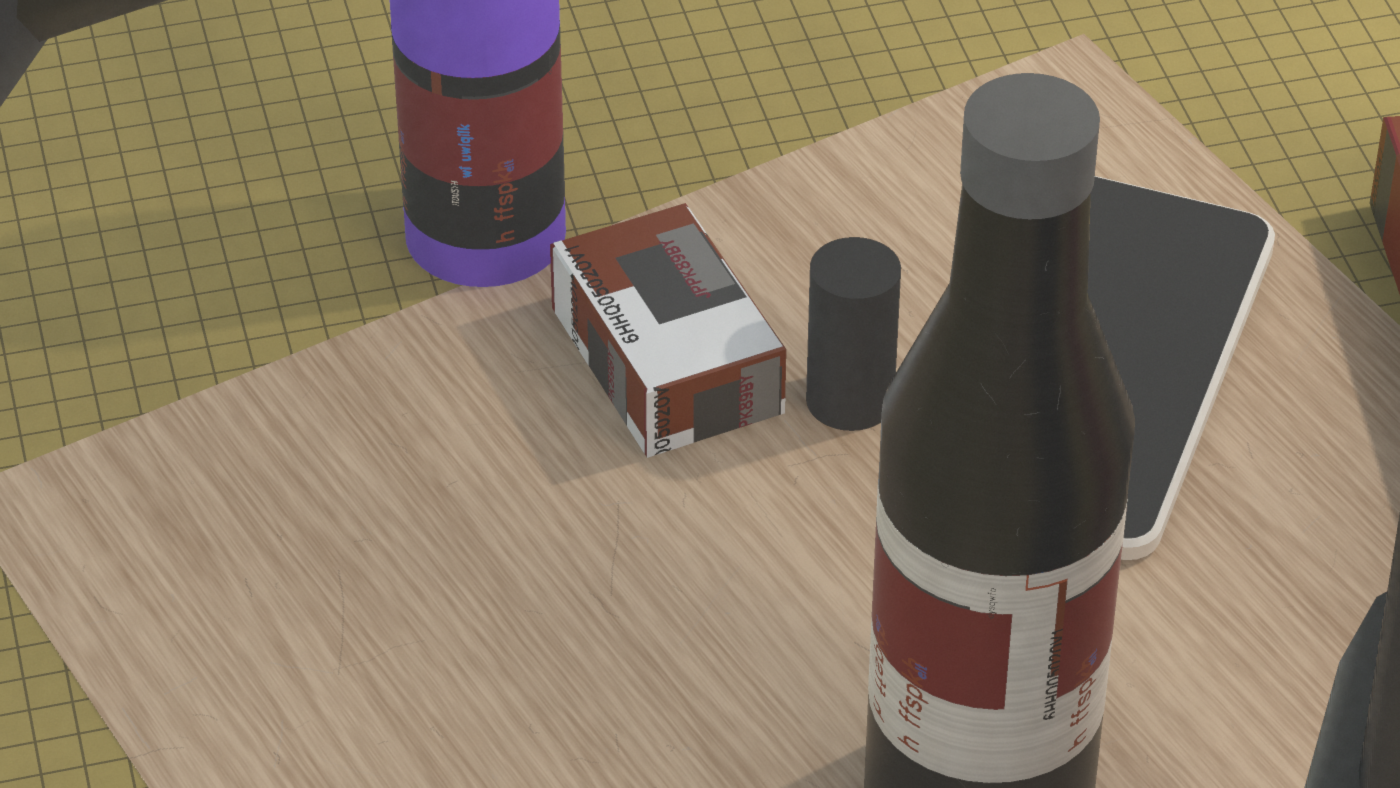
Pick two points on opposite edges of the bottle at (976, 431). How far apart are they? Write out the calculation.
Actual size ≈ 5.9 cm
Opposite edges: (881, 426), (1133, 440)
Size in the image = √((1133 - 881)² + (440 - 426)²) = 252 px
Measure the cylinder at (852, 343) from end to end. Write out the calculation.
Actual size ≈ 5.7 cm
Opposite edges: (850, 430), (856, 237)
Size in the image = √((856 - 850)² + (430 - 237)²) = 193 px
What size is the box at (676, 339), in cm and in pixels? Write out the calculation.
Actual size ≈ 7.3 cm
Opposite edges: (604, 227), (733, 429)
Size in the image = √((733 - 604)² + (429 - 227)²) = 240 px
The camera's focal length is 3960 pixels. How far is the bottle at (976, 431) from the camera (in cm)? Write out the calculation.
Distance = focal length · actual size / size in the image = 3960 · 5.9 / 252 = 92.7 cm
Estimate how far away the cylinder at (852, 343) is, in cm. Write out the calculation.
Distance = focal length · actual size / size in the image = 3960 · 5.7 / 193 = 117.0 cm
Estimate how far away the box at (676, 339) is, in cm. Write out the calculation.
Distance = focal length · actual size / size in the image = 3960 · 7.3 / 240 = 120.5 cm
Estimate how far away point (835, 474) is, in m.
1.117
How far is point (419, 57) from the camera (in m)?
1.118
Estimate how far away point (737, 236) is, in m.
1.189
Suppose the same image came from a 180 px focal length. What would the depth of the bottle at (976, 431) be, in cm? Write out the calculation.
Distance = focal length · actual size / size in the image = 180 · 5.9 / 252 = 4.2 cm
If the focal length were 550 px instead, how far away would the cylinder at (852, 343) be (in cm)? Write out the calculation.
Distance = focal length · actual size / size in the image = 550 · 5.7 / 193 = 16.2 cm
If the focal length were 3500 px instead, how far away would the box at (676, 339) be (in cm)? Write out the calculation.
Distance = focal length · actual size / size in the image = 3500 · 7.3 / 240 = 106.5 cm
